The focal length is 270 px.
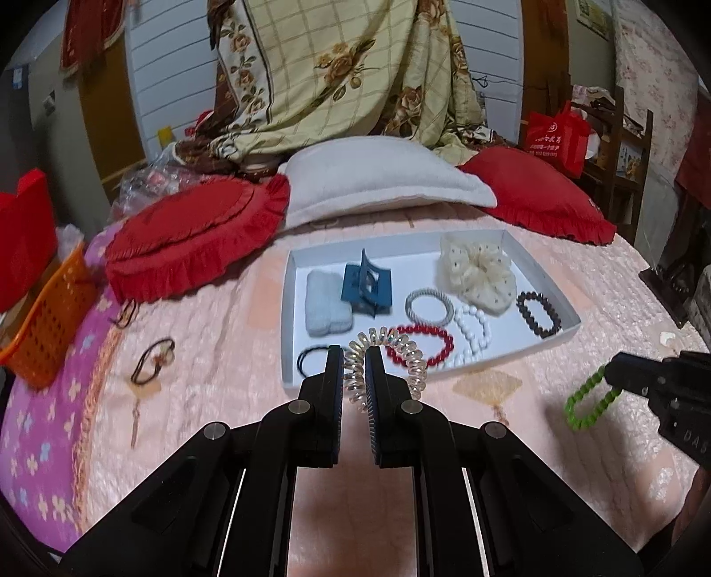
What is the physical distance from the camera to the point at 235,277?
1.247ft

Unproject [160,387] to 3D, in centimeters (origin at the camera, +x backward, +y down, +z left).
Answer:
(-24.6, 11.2, 22.1)

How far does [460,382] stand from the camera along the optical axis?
0.24 meters

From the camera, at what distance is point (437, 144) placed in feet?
3.06

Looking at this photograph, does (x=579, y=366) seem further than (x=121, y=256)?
No

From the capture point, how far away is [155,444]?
194 mm

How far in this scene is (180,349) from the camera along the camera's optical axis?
0.29 metres

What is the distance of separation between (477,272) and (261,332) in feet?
0.88

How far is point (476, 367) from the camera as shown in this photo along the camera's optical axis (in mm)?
244

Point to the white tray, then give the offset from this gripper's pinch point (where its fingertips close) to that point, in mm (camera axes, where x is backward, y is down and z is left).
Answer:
(289, 310), offset (-178, -12, 71)

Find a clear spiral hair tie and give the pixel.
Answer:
[412,361]

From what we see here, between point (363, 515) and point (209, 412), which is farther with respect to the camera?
point (209, 412)

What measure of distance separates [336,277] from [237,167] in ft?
2.26

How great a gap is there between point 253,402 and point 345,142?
1.612ft

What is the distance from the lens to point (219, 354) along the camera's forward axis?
282 mm

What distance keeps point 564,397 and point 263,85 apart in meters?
1.15

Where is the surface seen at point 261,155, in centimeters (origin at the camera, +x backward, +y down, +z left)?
(-73.9, -41.7, 27.9)

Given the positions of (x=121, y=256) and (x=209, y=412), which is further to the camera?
(x=121, y=256)

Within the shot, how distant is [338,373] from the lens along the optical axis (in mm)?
100
